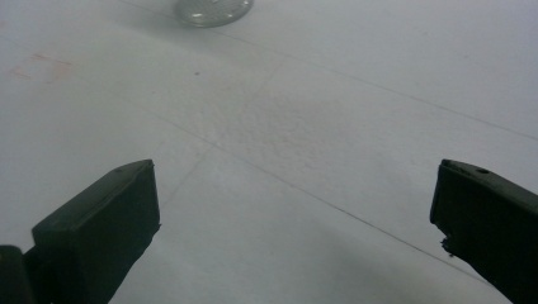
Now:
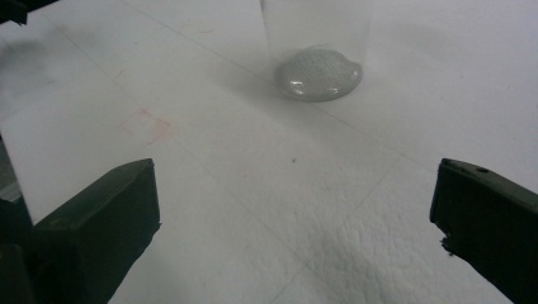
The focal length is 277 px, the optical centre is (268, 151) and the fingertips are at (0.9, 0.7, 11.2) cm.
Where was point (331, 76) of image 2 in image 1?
[226, 5]
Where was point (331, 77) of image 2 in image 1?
[226, 6]
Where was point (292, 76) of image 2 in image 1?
[191, 9]
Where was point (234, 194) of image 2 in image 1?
[144, 108]
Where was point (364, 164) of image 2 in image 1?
[257, 66]
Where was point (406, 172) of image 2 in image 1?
[291, 67]
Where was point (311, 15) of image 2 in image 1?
out of view
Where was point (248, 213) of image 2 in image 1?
[159, 119]
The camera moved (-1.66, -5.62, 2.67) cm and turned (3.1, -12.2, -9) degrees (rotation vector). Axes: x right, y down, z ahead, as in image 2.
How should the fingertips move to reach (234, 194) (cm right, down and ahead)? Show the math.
Match in image 1: (144, 108)
Lens distortion: small
With the camera's turn undone = (144, 108) rotated by (-3.1, 12.2, 9) degrees = (216, 112)
Disparity in y = 112 - 194 = -82 px
Pixels from centre = 112 - 151 = -39 px
Depth = (focal length * move down - pixels from centre * move ahead) / disparity = (277 * (-5.62) - (-39) * 2.67) / (-82) = (-1556.74 - (-104.13)) / (-82) = -1452.61 / (-82) = 17.7 cm
Right of the camera = (x - centre x) * depth / focal length = (234 - 268) * 17.7 / 277 = -2.2 cm
Down from the camera = (y - centre y) * depth / focal length = (194 - 151) * 17.7 / 277 = 2.7 cm
From the fingertips = (right, down, depth) - fingertips = (-2.2, 2.7, 17.7) - (0.9, 0.7, 11.2) = (-3.1, 2.0, 6.5) cm
Would the fingertips close on that exact spot? no
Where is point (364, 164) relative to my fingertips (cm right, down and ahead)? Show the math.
Match in image 1: (257, 66)
Lens distortion: small
With the camera's turn undone = (257, 66) rotated by (-3.1, 12.2, 9) degrees = (328, 85)
Disparity in y = 85 - 164 = -79 px
Pixels from centre = 85 - 151 = -66 px
Depth = (focal length * move down - pixels from centre * move ahead) / disparity = (277 * (-5.62) - (-66) * 2.67) / (-79) = (-1556.74 - (-176.22)) / (-79) = -1380.52 / (-79) = 17.5 cm
Right of the camera = (x - centre x) * depth / focal length = (364 - 268) * 17.5 / 277 = 6.1 cm
Down from the camera = (y - centre y) * depth / focal length = (164 - 151) * 17.5 / 277 = 0.8 cm
From the fingertips = (right, down, depth) - fingertips = (6.1, 0.8, 17.5) - (0.9, 0.7, 11.2) = (5.2, 0.1, 6.3) cm
Would the fingertips close on that exact spot? no
